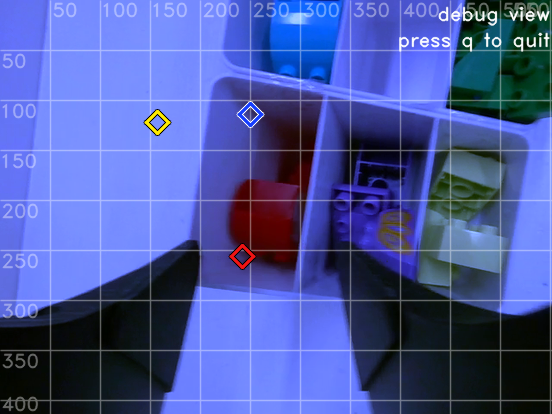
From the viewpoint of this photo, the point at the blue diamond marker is eighteen centimetres away.
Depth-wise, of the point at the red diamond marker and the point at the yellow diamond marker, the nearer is the point at the red diamond marker.
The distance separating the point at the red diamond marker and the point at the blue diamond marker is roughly eight centimetres.
